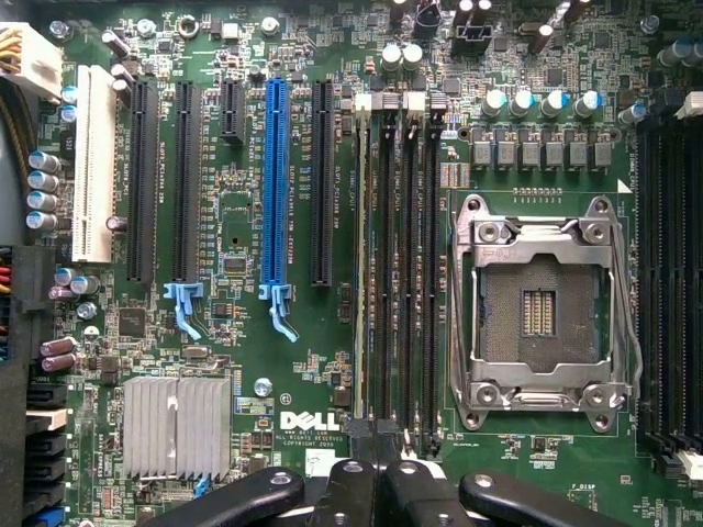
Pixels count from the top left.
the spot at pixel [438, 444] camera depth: 19 cm.
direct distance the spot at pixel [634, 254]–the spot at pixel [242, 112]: 19 cm.
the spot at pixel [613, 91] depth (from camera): 19 cm.
